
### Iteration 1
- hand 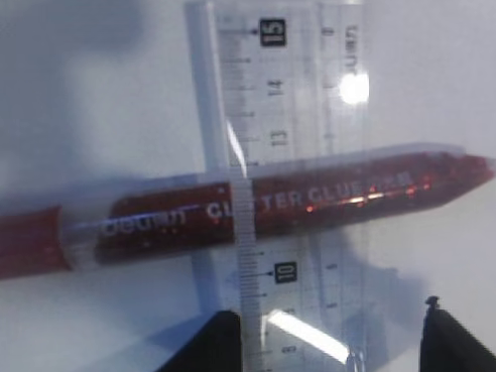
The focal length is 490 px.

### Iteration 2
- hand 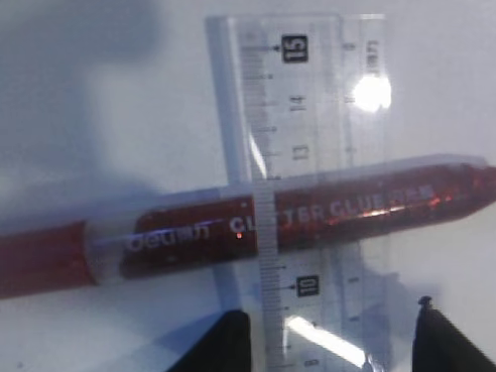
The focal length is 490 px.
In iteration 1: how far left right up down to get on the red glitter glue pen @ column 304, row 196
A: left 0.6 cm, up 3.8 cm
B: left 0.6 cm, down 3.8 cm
A

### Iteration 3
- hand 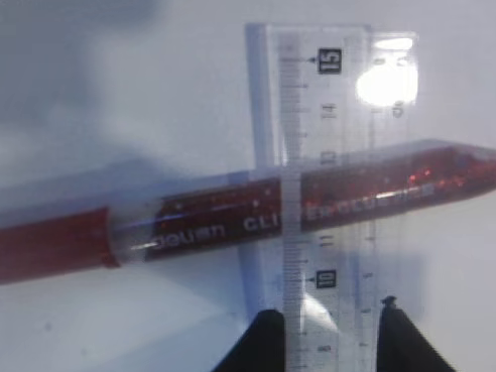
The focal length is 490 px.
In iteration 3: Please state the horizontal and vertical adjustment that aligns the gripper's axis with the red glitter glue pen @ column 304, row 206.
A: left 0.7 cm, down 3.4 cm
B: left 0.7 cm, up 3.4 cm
B
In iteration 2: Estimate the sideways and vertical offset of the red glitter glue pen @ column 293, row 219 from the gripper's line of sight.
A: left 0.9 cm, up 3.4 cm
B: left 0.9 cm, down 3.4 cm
A
